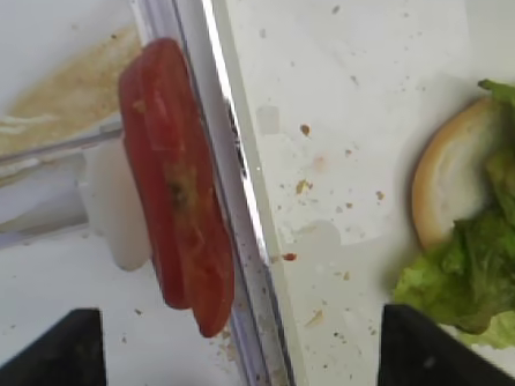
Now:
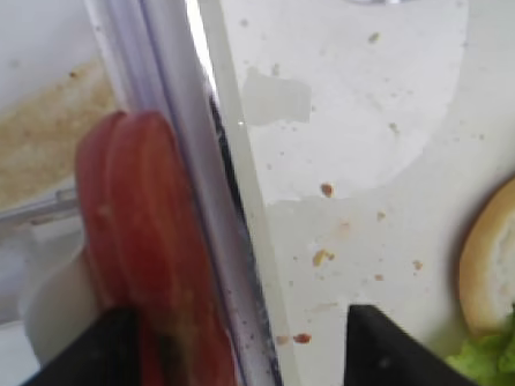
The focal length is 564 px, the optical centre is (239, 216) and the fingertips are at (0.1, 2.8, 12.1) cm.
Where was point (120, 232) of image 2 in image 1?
[147, 113]
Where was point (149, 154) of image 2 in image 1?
[168, 64]
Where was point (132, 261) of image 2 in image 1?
[153, 127]
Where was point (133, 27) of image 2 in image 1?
out of view
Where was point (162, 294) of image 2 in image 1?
[172, 148]
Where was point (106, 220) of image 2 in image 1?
[139, 109]
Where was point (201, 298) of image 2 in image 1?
[203, 179]
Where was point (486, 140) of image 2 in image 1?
[427, 91]
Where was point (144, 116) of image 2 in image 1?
[169, 40]
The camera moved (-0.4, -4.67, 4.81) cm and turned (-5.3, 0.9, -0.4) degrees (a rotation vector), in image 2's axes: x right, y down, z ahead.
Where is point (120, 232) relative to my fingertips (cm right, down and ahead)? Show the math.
Same point in image 1: (147, 113)
Lens distortion: small
Corrected for the turn = (147, 113) rotated by (5.3, -0.9, 0.4) degrees = (137, 57)
Shift in y = 57 - 232 = -175 px
Pixels from centre = 57 - 216 = -159 px
Depth = (focal length * move down - pixels from centre * move ahead) / shift = (564 * (-4.67) - (-159) * 4.81) / (-175) = (-2633.88 - (-764.79)) / (-175) = -1869.09 / (-175) = 10.7 cm
Right of the camera = (x - centre x) * depth / focal length = (120 - 239) * 10.7 / 564 = -2.3 cm
Down from the camera = (y - centre y) * depth / focal length = (232 - 216) * 10.7 / 564 = 0.3 cm
Offset = (right, down, depth) - fingertips = (-2.3, 0.3, 10.7) - (0.1, 2.8, 12.1) = (-2.4, -2.5, -1.4) cm
Is that point where the fingertips would close? no
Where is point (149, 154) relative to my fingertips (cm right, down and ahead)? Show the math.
Same point in image 1: (168, 64)
Lens distortion: small
Corrected for the turn = (168, 64) rotated by (5.3, -0.9, 0.4) degrees = (158, 5)
Shift in y = 5 - 154 = -149 px
Pixels from centre = 5 - 216 = -211 px
Depth = (focal length * move down - pixels from centre * move ahead) / shift = (564 * (-4.67) - (-211) * 4.81) / (-149) = (-2633.88 - (-1014.91)) / (-149) = -1618.97 / (-149) = 10.9 cm
Right of the camera = (x - centre x) * depth / focal length = (149 - 239) * 10.9 / 564 = -1.7 cm
Down from the camera = (y - centre y) * depth / focal length = (154 - 216) * 10.9 / 564 = -1.2 cm
Offset = (right, down, depth) - fingertips = (-1.7, -1.2, 10.9) - (0.1, 2.8, 12.1) = (-1.8, -4.0, -1.2) cm
Is that point where the fingertips would close? no
